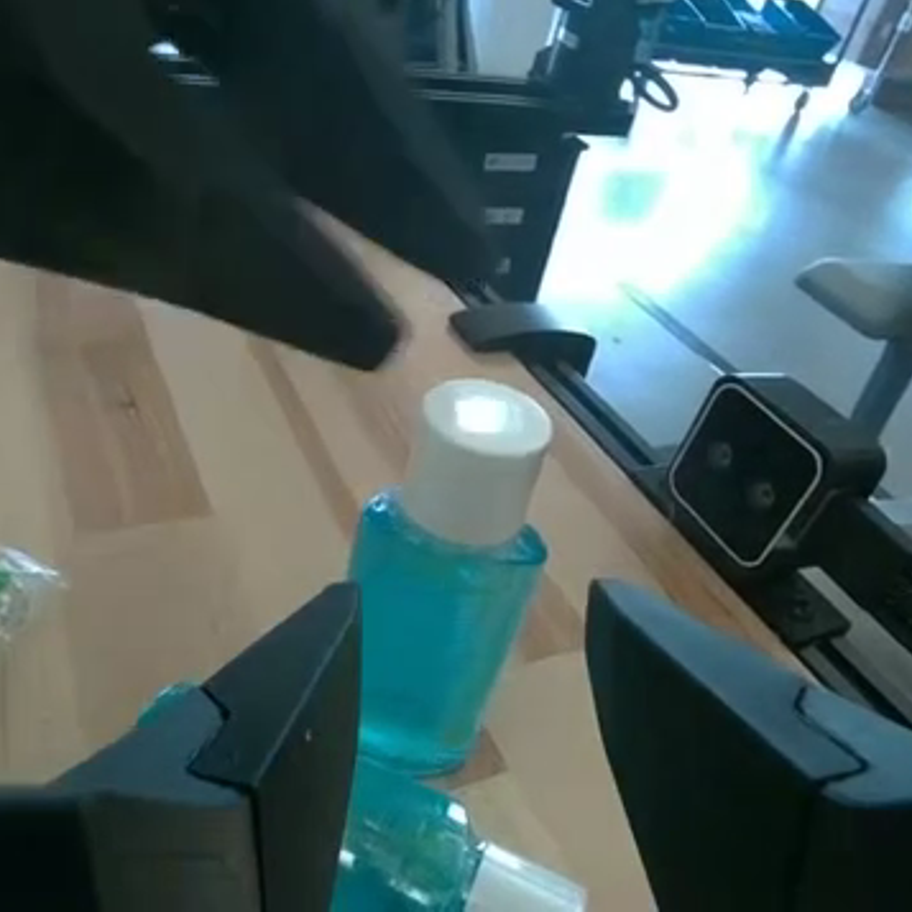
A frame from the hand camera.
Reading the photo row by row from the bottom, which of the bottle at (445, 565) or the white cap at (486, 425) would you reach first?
The bottle
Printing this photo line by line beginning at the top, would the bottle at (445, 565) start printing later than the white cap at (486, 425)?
Yes
